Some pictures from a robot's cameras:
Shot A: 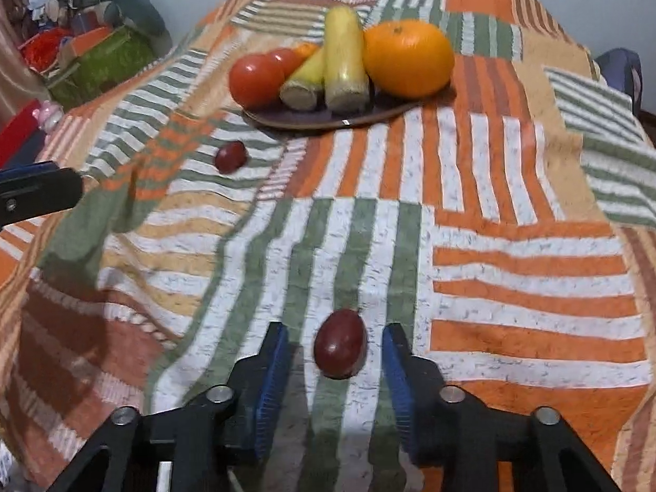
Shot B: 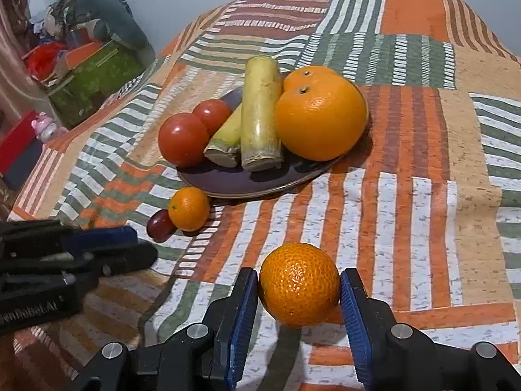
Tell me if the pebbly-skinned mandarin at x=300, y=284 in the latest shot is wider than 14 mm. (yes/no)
Yes.
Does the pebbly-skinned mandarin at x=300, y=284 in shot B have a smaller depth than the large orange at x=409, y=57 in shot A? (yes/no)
Yes.
